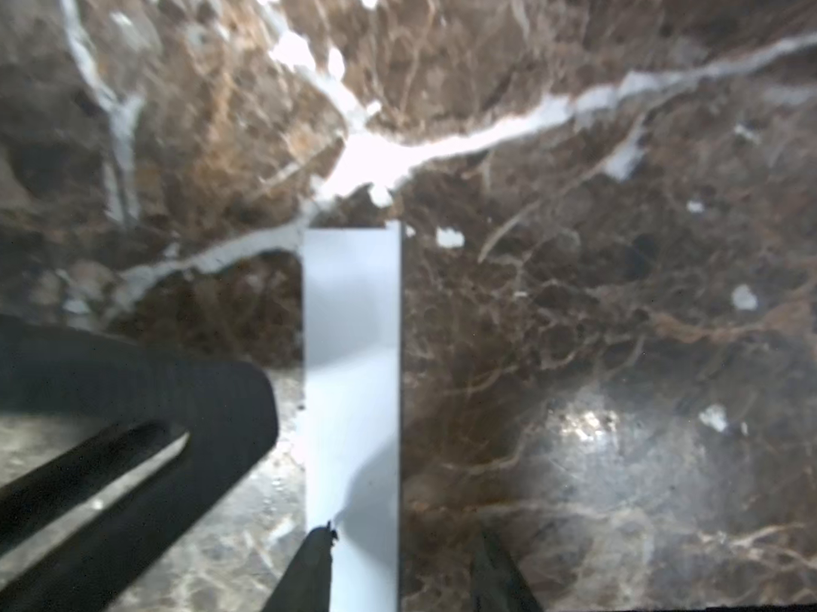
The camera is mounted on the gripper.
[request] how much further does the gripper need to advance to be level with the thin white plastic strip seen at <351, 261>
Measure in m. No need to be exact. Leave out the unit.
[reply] 0.03
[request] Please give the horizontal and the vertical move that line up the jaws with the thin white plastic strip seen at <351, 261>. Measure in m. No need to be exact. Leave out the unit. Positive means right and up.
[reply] -0.01, 0.05
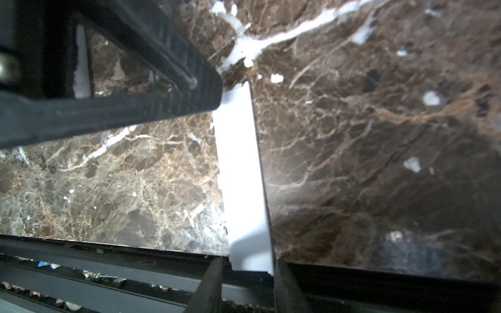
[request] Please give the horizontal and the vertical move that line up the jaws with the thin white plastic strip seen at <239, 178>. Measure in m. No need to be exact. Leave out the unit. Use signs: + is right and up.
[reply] -0.01, 0.03
